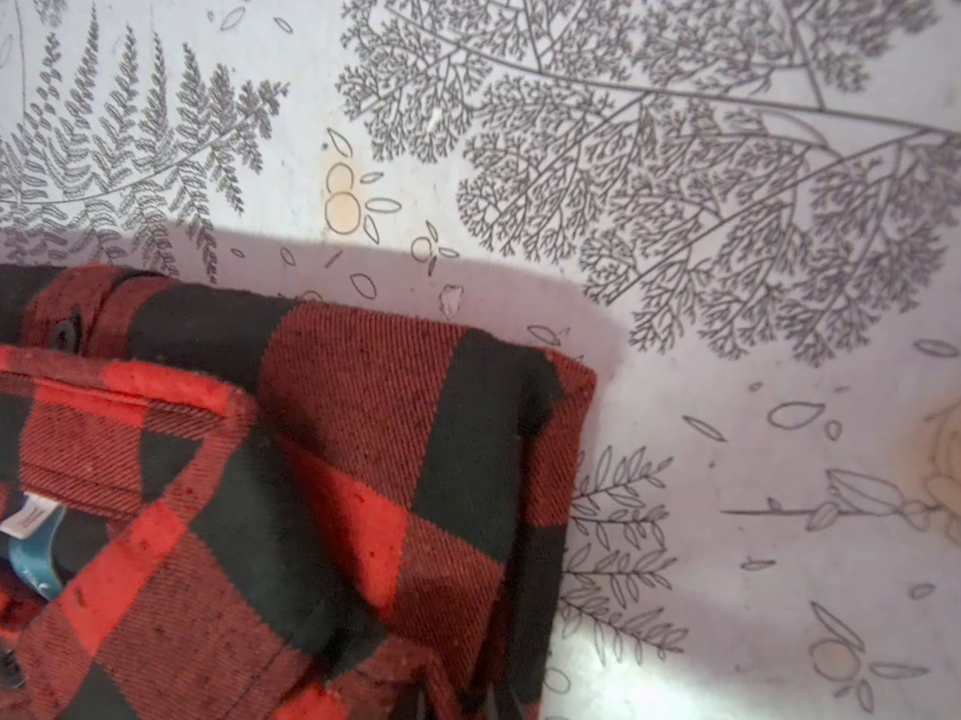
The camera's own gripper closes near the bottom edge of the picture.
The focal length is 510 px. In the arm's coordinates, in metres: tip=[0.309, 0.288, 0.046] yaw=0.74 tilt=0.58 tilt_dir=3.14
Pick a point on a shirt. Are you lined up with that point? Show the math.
Shirt: pixel (308, 469)
Where the gripper would land: (447, 716)
Error right in the picture ≈ -0.030 m
Error up in the picture ≈ 0.042 m
Picture right, in the arm's axes = (cos(yaw), sin(yaw)) = (cos(0.74), sin(0.74)) = (0.738, 0.674)
Picture up, in the arm's axes = (-sin(yaw), cos(yaw)) = (-0.674, 0.738)
Move = error right · picture right + error up · picture up = -0.030 · (0.738, 0.674) + 0.042 · (-0.674, 0.738) = (-0.050, 0.011) m
New position = tip + move = (0.309, 0.288) + (-0.050, 0.011) = (0.259, 0.299) m
Length of the move = √((-0.050)² + 0.011²) = 0.051 m
Lined up (within 0.02 m)? 0.051 ≥ 0.02, so no
